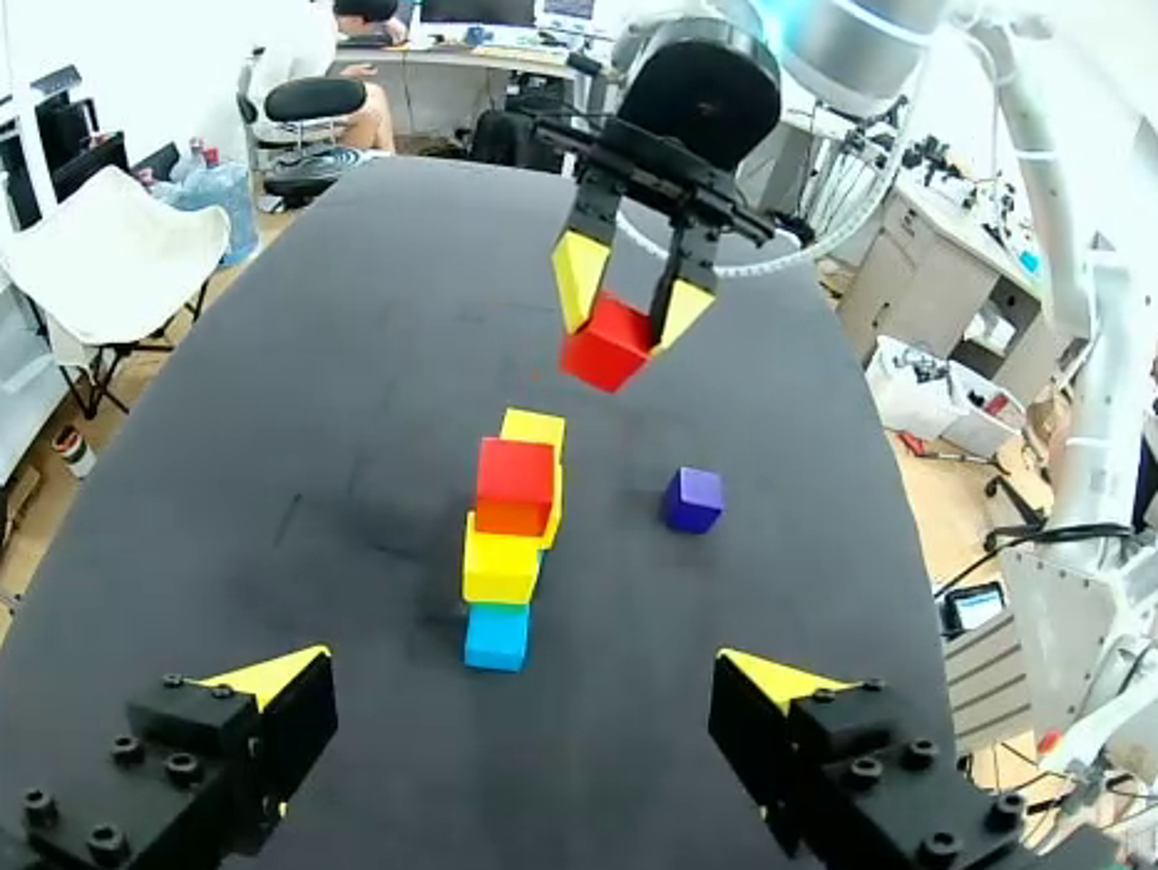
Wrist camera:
- what depth is the purple cube seen at 692,503 at
I need it in cm. A rough figure will do. Say it as you would aloud.
- Thirty-two centimetres
- To pick up the red cube seen at 515,468, how wide is it across? I need it in cm. A rough figure will do. Say it as you would aloud.
- Three centimetres
- how far away is the end blue cube seen at 500,627 from the camera in this shot
I need it in cm. A rough figure will do. Say it as you would aloud.
- Twenty-six centimetres
